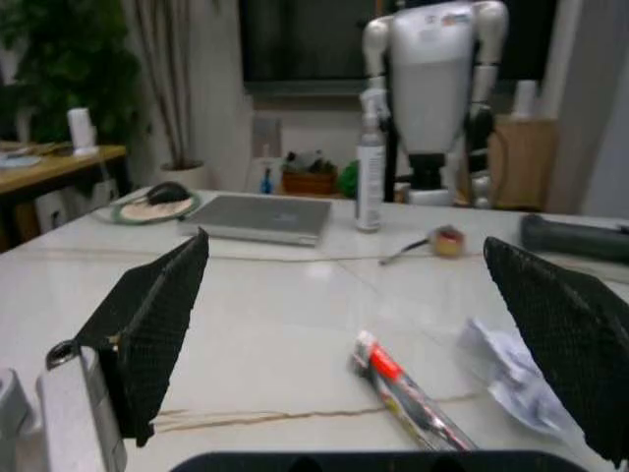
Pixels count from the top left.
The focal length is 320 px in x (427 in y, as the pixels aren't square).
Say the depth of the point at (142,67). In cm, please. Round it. 256cm.
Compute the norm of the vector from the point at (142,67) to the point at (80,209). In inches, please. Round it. 38in.
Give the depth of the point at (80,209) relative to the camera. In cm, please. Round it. 243cm.
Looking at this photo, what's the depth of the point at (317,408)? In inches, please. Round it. 13in.
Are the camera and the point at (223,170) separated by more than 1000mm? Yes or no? Yes.
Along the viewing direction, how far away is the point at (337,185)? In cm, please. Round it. 223cm.
